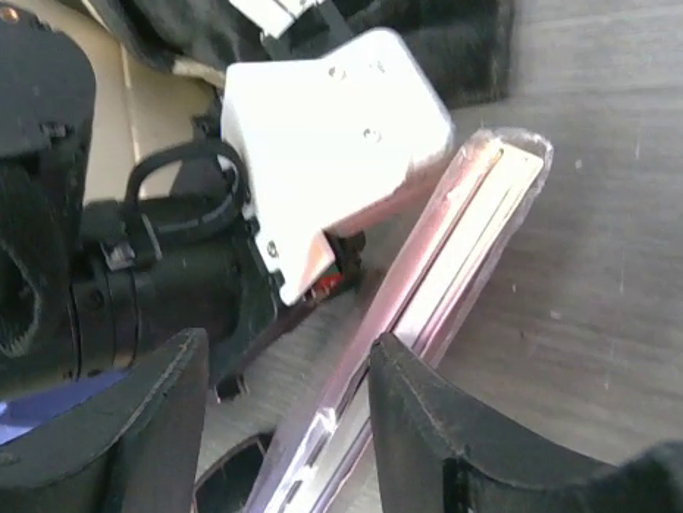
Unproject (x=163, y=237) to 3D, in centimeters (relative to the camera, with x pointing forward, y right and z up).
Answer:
(19.8, -5.6, 0.6)

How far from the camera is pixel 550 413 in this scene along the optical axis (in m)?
0.251

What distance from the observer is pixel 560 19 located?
295 millimetres

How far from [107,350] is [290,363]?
16.3cm

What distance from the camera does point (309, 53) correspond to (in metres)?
0.170

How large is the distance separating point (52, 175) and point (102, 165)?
21.1 centimetres

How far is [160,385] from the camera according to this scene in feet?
0.341

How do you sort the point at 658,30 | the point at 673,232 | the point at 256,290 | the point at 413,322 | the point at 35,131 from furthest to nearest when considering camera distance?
the point at 658,30, the point at 673,232, the point at 256,290, the point at 413,322, the point at 35,131

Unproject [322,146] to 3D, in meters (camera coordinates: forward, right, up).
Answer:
(0.159, -0.005, 0.027)

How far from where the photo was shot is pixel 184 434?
11.3cm

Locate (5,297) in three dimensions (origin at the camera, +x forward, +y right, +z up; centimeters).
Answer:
(14.4, -7.9, -1.0)

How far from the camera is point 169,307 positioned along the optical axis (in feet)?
0.650

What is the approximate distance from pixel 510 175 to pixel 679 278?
5.51 inches

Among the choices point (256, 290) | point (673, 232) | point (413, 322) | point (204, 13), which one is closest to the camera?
point (413, 322)

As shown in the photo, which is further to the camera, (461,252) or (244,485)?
(244,485)

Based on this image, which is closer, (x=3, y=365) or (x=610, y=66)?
(x=3, y=365)

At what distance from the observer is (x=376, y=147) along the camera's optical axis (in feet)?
0.512

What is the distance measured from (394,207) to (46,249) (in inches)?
3.50

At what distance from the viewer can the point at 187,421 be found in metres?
0.116

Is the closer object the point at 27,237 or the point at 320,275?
the point at 27,237

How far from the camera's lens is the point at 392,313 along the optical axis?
14.2cm

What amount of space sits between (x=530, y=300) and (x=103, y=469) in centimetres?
22.5

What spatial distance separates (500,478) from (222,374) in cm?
18.4
